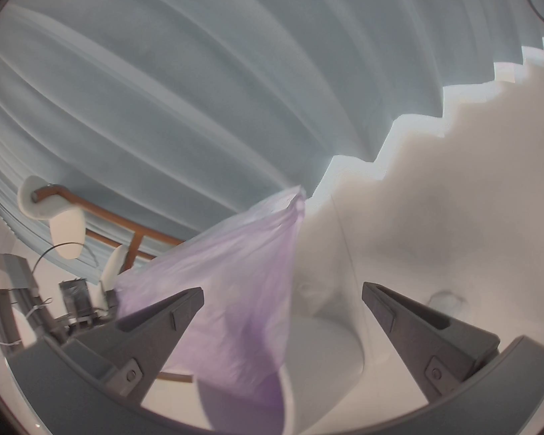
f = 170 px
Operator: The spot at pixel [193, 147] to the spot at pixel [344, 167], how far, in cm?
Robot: roughly 41.6 cm
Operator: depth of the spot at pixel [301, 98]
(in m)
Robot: roughly 0.319 m
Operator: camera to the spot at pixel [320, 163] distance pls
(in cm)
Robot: roughly 43.0 cm
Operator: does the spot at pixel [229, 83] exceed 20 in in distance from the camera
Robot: no
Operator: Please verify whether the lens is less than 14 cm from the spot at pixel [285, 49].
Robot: no
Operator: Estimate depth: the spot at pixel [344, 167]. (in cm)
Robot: roughly 46.6 cm
